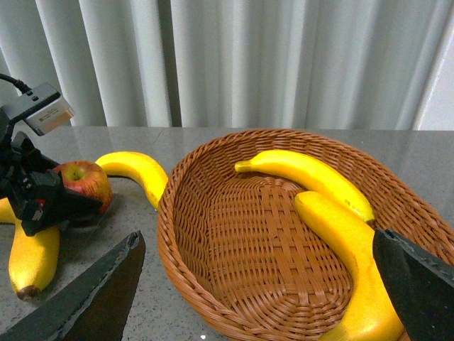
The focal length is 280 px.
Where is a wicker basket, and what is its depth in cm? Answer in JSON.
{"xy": [242, 258], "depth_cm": 28.8}
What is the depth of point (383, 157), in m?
0.513
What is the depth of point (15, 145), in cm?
26.5
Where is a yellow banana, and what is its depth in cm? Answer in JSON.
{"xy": [301, 168], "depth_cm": 38.4}
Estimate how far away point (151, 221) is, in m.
0.355
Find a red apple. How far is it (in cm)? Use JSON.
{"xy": [84, 177], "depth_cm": 33.5}
